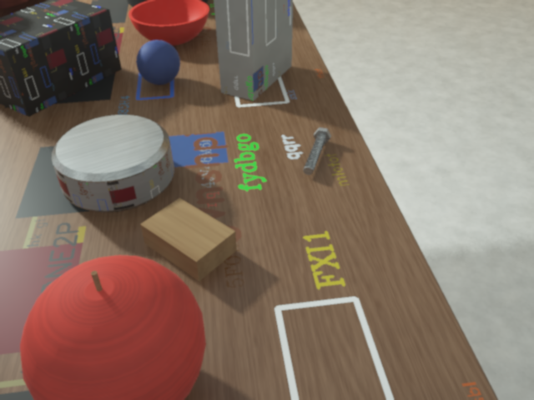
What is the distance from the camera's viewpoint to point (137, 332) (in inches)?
8.22

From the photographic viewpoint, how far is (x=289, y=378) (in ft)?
0.880

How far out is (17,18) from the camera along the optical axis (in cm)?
49.0

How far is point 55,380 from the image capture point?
20.4cm

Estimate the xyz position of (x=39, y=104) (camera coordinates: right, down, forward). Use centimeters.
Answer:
(-21.1, -8.9, 48.0)

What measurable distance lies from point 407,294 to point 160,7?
0.476 meters

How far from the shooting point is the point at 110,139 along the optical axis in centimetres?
38.1

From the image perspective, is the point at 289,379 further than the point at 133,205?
No

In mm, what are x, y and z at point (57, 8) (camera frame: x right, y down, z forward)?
(-207, -189, 509)

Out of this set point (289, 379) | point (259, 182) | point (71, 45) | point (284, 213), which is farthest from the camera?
point (71, 45)

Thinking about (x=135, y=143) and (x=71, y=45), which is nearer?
(x=135, y=143)

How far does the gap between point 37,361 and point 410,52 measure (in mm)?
2286

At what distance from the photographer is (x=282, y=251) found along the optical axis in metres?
0.339

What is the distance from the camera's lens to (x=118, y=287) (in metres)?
0.219

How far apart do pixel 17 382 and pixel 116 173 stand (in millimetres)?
142

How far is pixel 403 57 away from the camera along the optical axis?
222.7 cm

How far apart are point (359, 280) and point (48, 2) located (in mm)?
425

